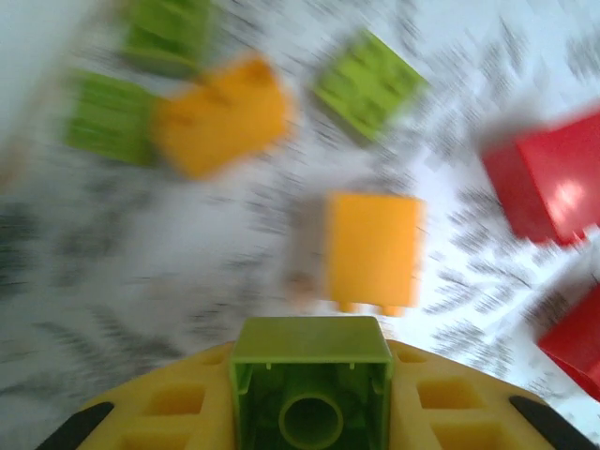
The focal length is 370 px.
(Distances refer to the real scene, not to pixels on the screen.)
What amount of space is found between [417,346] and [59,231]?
0.171 metres

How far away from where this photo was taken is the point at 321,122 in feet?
0.525

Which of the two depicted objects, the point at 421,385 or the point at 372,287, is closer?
the point at 421,385

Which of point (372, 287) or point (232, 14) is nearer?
point (372, 287)

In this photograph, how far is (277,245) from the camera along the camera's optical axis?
0.162 meters

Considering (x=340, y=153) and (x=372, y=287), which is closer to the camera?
(x=372, y=287)

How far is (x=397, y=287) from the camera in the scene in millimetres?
126

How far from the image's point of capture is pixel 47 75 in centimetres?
14.0

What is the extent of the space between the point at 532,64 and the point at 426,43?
0.150ft

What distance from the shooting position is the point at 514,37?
154mm

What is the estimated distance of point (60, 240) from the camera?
0.169m

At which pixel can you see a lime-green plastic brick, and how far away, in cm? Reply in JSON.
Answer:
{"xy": [311, 370], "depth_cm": 8.1}

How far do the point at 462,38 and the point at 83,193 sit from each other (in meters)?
0.183

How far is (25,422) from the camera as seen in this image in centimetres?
17.0

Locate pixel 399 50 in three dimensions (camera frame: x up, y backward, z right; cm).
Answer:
(7.6, -15.8, 4.2)

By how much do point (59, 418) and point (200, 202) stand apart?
12.1 cm

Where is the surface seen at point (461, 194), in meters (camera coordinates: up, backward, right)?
(0.013, -0.156, 0.068)

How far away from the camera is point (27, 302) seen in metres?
0.170
